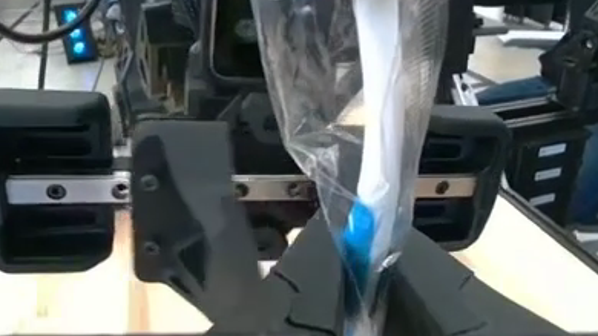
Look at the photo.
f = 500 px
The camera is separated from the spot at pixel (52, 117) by 170 millimeters.
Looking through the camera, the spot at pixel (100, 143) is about 181 millimeters away.
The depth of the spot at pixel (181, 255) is 173 millimeters.
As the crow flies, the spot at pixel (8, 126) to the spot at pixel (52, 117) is 15 millimeters.
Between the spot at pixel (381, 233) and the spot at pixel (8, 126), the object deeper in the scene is the spot at pixel (8, 126).
